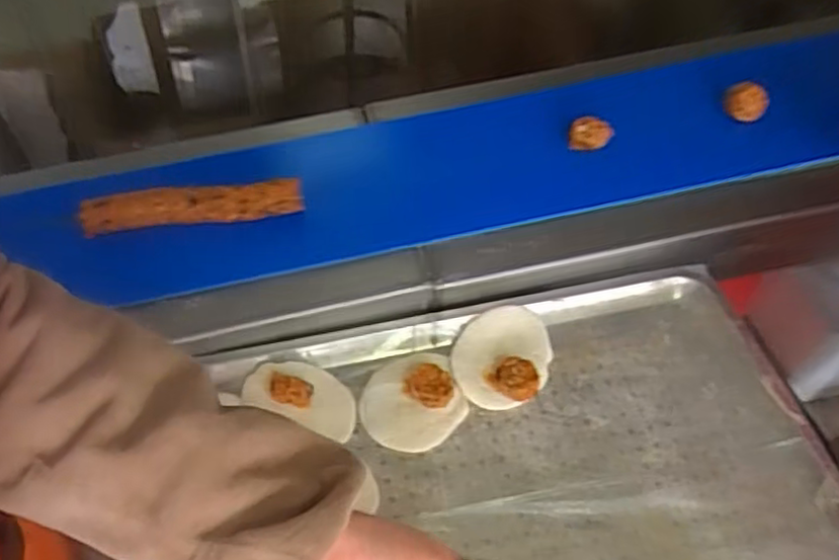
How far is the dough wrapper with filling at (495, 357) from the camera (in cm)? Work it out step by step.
Endpoints: (503, 305), (503, 410)
Actual size ≈ 10.1 cm
Size in pixels = 410 - 305 = 105 px
Focal length ≈ 670 px
Distance = focal length · actual size / size in pixels = 670 · 10.1 / 105 = 64.4 cm
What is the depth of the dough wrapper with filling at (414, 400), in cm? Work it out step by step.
Endpoints: (358, 408), (470, 408)
Actual size ≈ 10.5 cm
Size in pixels = 470 - 358 = 112 px
Distance = focal length · actual size / size in pixels = 670 · 10.5 / 112 = 62.8 cm
